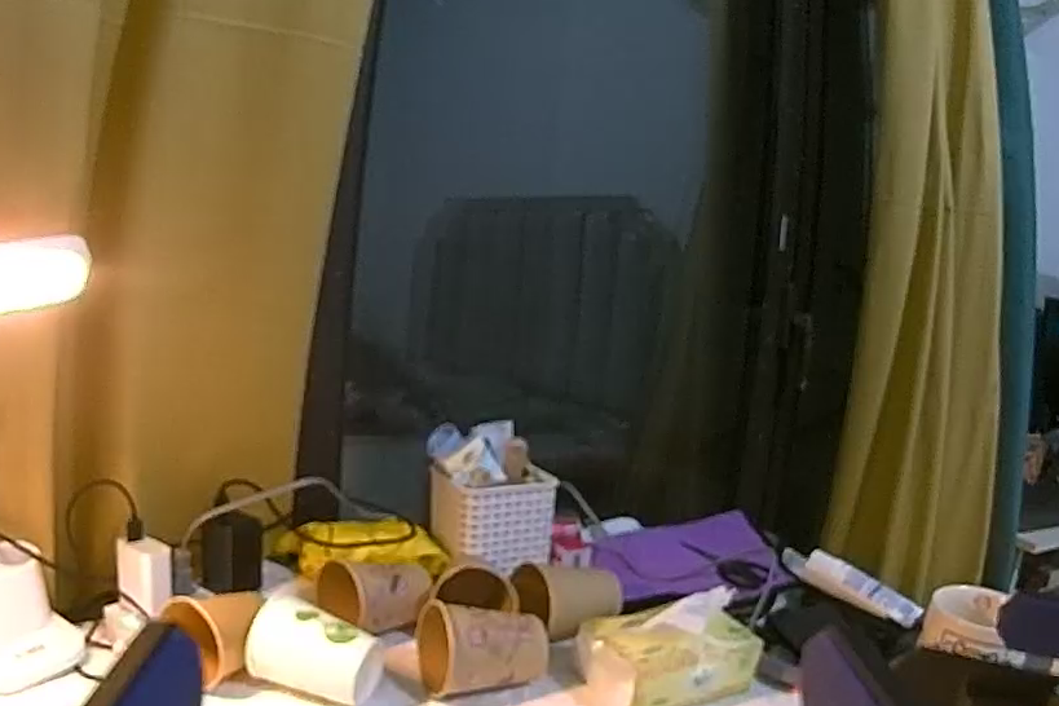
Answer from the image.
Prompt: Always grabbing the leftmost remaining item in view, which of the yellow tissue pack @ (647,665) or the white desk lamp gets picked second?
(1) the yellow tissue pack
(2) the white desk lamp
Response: 1

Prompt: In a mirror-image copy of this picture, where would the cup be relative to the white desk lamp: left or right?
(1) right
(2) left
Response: 2

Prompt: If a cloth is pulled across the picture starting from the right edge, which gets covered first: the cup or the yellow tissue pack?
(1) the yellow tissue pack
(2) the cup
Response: 1

